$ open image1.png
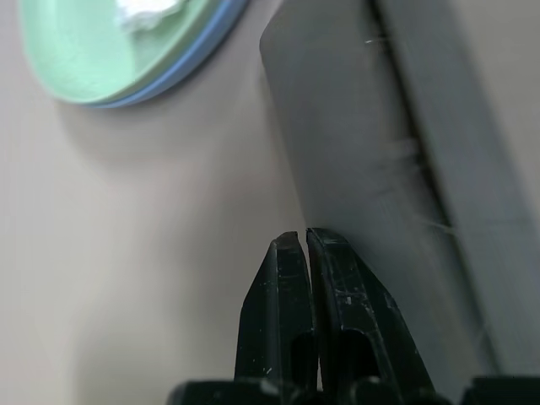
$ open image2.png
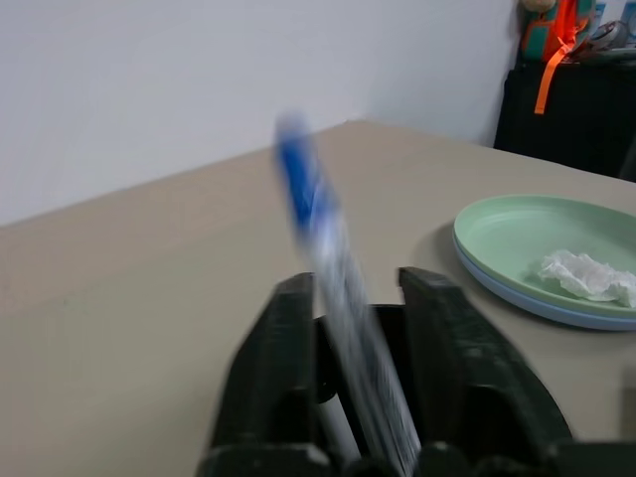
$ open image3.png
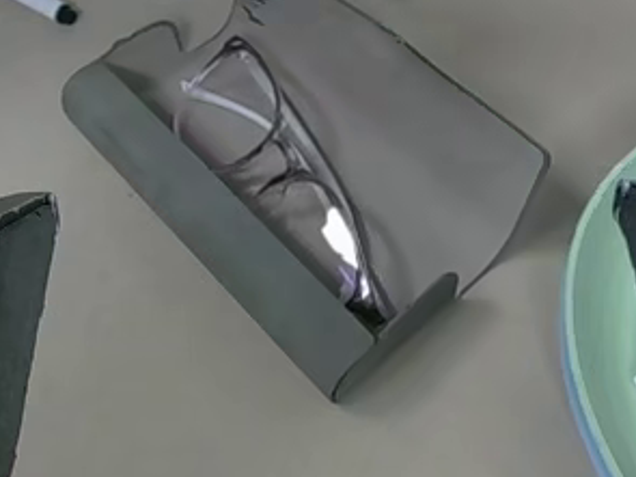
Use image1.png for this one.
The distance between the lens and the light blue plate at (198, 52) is 0.152m.
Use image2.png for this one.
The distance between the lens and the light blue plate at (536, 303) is 0.280m.
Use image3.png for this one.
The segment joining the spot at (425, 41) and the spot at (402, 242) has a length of 0.099m.
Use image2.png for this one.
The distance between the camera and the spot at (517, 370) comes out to 0.066m.
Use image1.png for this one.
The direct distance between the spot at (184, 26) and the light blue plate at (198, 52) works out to 0.013m.
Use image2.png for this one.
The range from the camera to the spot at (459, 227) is 0.373m.
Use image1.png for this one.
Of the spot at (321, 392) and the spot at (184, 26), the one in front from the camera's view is the spot at (321, 392).
